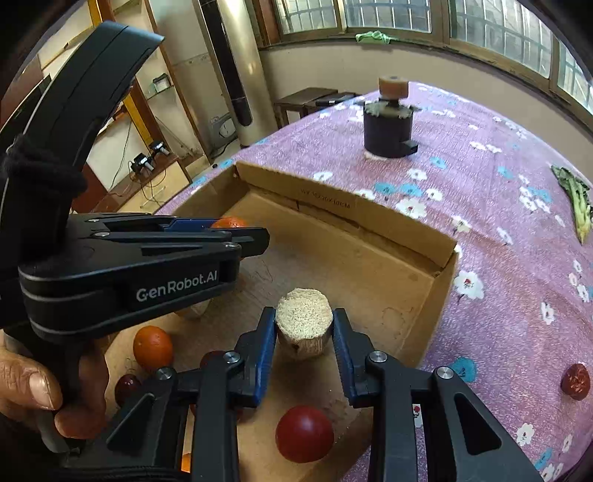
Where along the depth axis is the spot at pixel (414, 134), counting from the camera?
253 mm
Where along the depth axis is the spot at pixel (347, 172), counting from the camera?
222 mm
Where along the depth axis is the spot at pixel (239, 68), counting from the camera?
1175 mm
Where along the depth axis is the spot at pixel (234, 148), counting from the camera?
1883 mm
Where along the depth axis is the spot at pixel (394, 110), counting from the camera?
194 mm
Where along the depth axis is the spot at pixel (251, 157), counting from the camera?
253 mm
